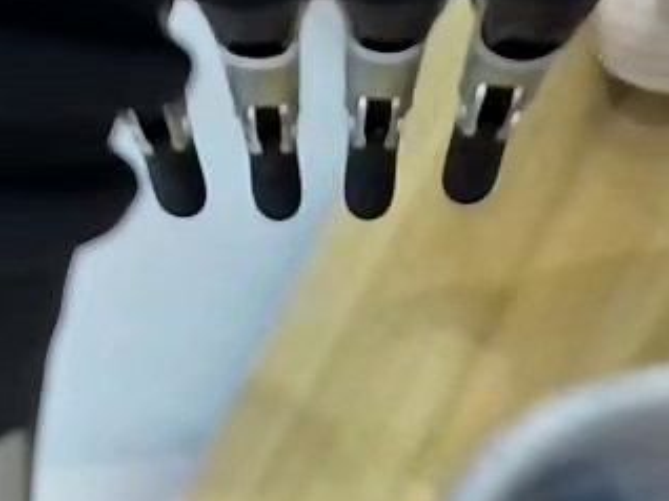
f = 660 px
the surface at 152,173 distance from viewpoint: 6.3 inches
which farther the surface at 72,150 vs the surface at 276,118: the surface at 276,118
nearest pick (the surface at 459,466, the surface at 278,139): the surface at 278,139
